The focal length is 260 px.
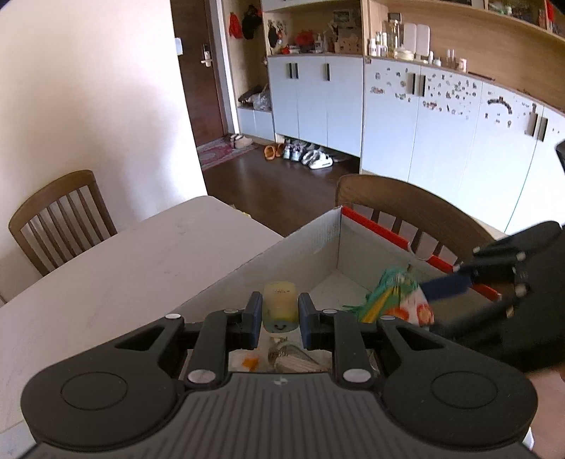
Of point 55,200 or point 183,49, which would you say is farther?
point 183,49

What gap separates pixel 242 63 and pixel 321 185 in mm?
1725

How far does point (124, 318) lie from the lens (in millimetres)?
314

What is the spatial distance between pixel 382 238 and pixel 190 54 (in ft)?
9.506

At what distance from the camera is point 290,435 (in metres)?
0.039

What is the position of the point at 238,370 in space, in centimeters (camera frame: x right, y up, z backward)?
(-3.7, -11.8, -21.0)

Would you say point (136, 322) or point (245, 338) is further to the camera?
point (136, 322)

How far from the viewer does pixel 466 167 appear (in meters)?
1.318

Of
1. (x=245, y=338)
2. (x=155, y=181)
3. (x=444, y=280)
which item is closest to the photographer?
(x=245, y=338)

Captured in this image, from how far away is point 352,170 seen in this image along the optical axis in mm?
2113

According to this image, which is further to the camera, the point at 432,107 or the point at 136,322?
the point at 432,107

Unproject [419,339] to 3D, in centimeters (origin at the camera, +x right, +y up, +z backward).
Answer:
(4.8, -3.6, -7.7)

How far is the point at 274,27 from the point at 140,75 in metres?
1.663

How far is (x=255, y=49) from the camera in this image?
2.408 meters

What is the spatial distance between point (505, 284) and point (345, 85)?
1.904 metres

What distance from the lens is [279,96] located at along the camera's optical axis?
85.20 inches

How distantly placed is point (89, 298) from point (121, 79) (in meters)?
0.927

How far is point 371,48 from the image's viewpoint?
1.357 m

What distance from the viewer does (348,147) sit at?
1939 mm

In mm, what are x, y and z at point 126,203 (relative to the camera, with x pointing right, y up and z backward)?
(-708, 154, -1069)

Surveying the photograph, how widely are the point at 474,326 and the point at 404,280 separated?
0.269ft

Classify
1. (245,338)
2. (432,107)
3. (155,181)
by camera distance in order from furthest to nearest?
(432,107), (155,181), (245,338)

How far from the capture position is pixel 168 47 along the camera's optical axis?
0.848m
